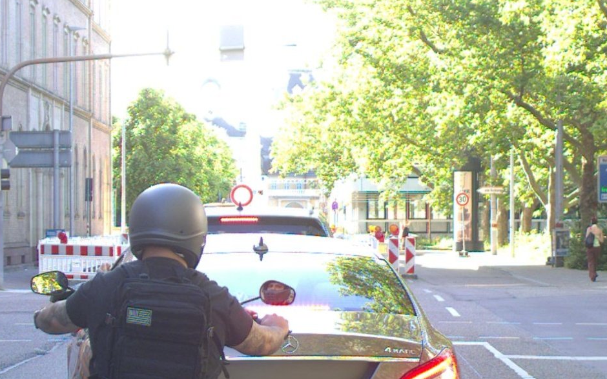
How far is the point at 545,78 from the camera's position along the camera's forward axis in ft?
229

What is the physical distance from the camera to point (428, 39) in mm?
79836

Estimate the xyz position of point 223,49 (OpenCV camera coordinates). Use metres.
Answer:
(-1.89, -3.25, 52.02)

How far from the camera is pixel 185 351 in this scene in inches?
278

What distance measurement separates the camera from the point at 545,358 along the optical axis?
24642 millimetres

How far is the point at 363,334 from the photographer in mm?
9881

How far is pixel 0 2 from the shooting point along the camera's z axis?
60930 millimetres

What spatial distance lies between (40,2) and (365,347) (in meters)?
61.3

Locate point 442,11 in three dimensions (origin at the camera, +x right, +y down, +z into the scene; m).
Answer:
(4.67, -5.95, 74.59)

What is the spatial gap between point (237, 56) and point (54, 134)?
14.1 metres

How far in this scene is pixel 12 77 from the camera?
206 ft

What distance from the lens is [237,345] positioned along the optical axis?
7.33 m

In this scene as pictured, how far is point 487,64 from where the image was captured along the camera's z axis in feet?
234

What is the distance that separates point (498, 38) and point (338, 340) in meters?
61.3

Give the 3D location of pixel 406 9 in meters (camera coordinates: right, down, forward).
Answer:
(3.62, -6.26, 77.86)
